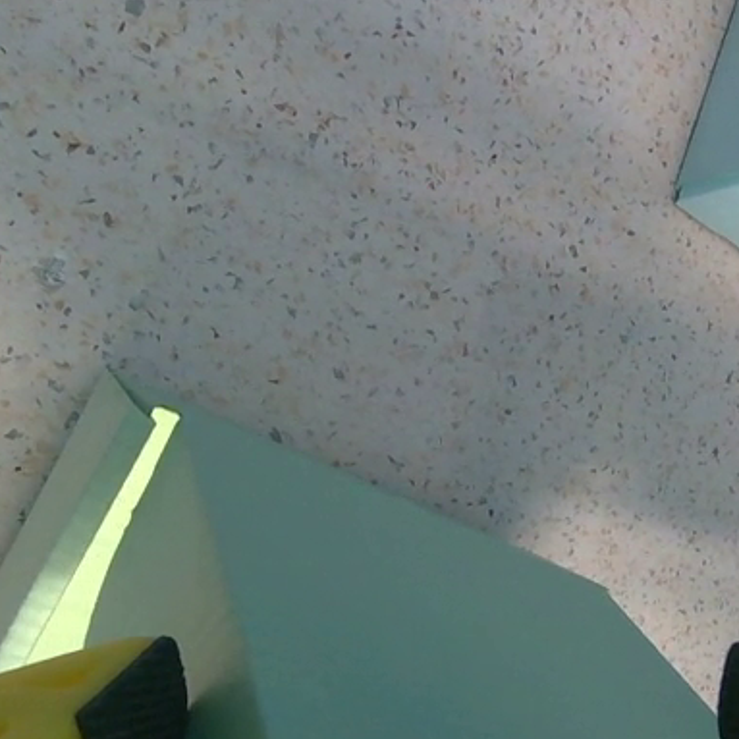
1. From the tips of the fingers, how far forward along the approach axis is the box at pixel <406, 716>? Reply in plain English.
In the pointing direction, the distance still to close between the jaws and the box at pixel <406, 716> is 1.6cm.
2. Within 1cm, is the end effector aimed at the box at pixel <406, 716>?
Nope
